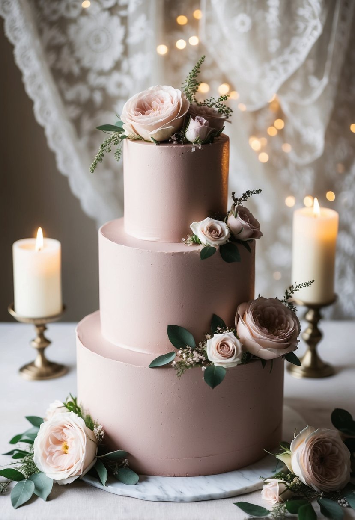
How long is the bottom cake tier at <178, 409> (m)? ~0.252 metres
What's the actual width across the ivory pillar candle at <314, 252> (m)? ~0.063 metres
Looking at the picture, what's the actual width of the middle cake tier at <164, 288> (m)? ~0.183 metres
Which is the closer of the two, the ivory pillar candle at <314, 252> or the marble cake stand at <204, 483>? the marble cake stand
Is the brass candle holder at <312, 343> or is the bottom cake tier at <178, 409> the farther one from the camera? the brass candle holder
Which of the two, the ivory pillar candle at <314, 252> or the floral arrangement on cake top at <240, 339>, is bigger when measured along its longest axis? the floral arrangement on cake top
